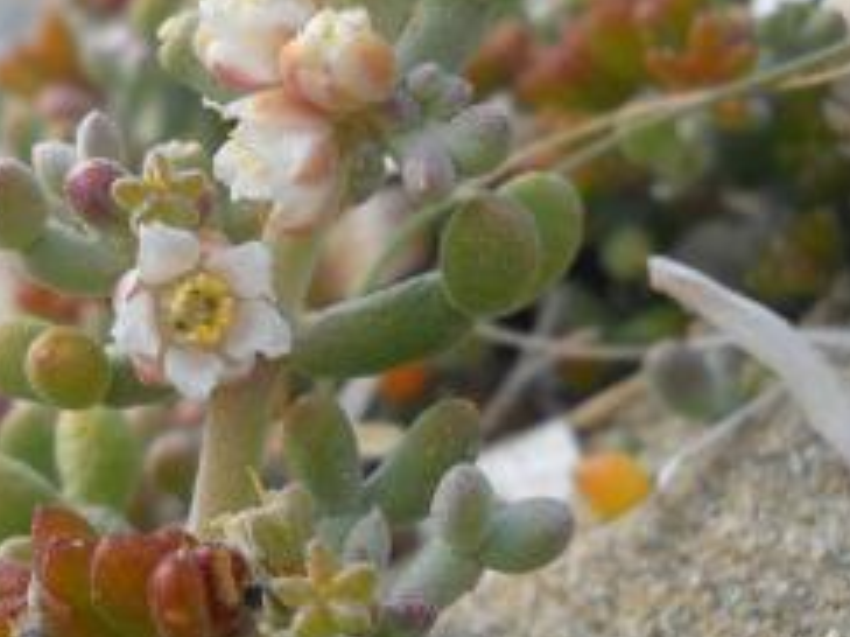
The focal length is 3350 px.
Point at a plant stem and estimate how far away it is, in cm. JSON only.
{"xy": [250, 400], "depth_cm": 16.5}
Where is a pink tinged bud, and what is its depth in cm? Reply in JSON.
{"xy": [341, 64], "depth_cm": 15.5}
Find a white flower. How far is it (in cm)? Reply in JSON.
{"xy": [197, 309], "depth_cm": 15.8}
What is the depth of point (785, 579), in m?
0.178
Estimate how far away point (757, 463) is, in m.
0.189
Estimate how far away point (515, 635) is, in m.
0.186
